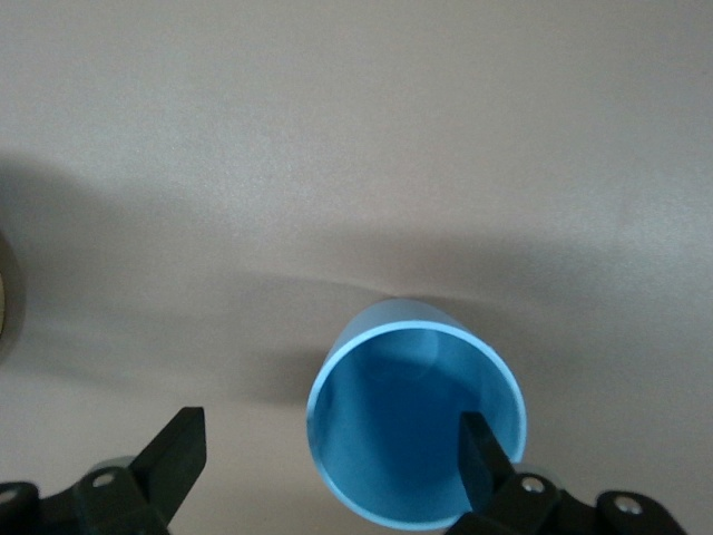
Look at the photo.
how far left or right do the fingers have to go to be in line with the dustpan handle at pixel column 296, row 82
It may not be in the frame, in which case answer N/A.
N/A
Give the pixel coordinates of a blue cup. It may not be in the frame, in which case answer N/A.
column 414, row 428
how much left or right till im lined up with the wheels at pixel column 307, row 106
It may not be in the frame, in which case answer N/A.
N/A
